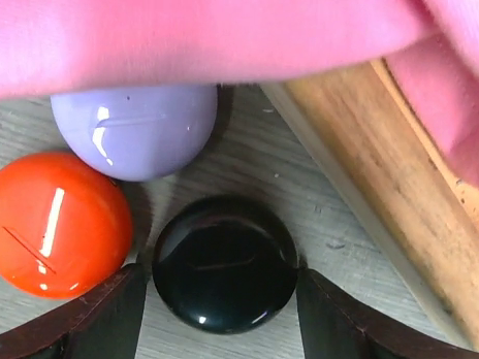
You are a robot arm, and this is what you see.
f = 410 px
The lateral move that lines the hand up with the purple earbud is 0.02 m to the left.
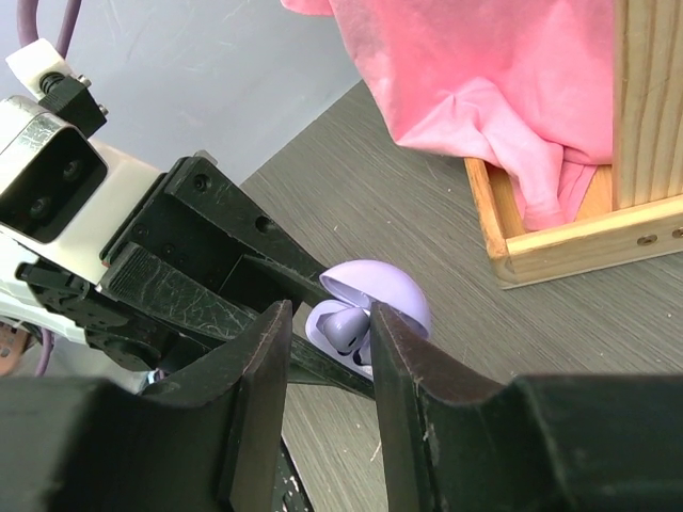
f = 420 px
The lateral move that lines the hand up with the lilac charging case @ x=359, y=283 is 0.01 m to the right.
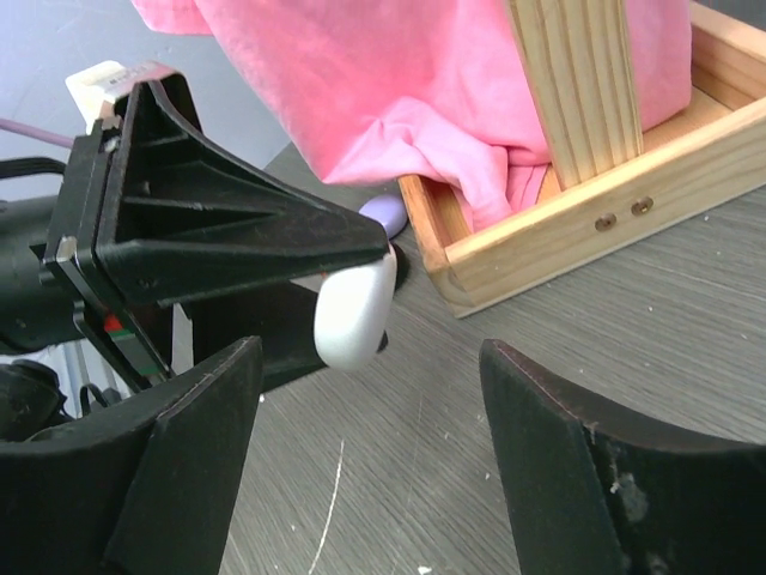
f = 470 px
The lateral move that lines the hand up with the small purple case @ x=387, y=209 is 0.01 m to the right.
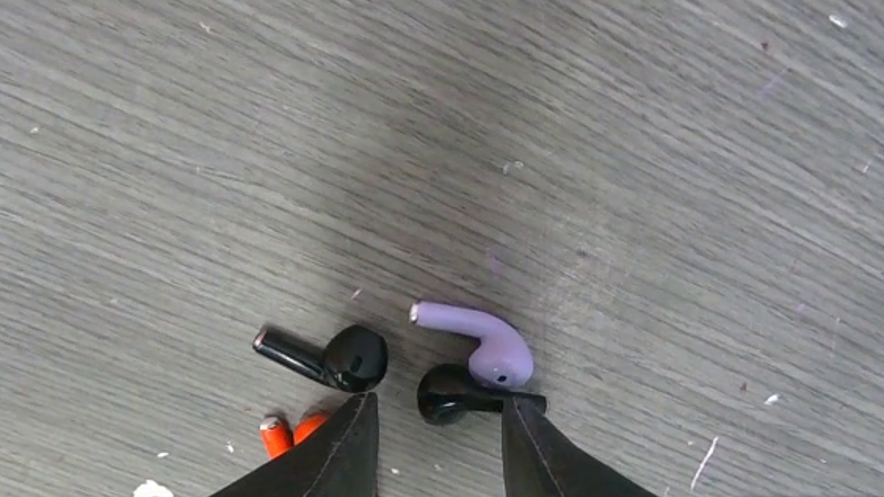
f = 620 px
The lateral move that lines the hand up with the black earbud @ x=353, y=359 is 0.02 m to the left.
